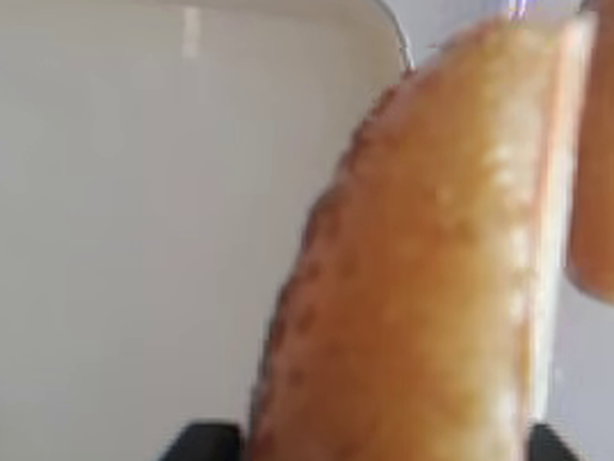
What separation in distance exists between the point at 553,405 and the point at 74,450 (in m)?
0.158

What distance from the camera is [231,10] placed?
369 mm

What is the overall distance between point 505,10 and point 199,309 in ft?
0.450

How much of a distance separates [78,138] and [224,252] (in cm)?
6.3

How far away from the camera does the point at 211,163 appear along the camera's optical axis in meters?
0.368

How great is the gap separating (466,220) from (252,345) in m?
0.279

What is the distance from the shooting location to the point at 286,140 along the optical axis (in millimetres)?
363

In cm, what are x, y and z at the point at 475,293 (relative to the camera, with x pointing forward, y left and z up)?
(8.4, -1.3, -0.5)

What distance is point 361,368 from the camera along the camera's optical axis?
85 millimetres

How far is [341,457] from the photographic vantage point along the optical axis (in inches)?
3.31

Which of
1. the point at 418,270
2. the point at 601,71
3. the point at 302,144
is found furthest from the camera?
the point at 302,144

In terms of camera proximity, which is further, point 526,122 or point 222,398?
point 222,398

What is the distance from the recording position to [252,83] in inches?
14.44

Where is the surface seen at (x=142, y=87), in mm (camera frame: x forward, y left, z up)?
(374, 54, 47)

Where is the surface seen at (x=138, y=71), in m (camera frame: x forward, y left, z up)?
(0.375, 0.056, 0.052)

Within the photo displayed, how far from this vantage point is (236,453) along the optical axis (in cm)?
10.9

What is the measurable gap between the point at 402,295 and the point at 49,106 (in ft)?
1.028

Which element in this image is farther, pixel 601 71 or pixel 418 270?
pixel 601 71

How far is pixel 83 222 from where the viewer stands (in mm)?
376

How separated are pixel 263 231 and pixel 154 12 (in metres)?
0.082

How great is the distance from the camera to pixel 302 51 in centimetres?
36.4

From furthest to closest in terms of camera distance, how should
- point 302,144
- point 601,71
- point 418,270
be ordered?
1. point 302,144
2. point 601,71
3. point 418,270

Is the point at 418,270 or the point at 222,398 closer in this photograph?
the point at 418,270
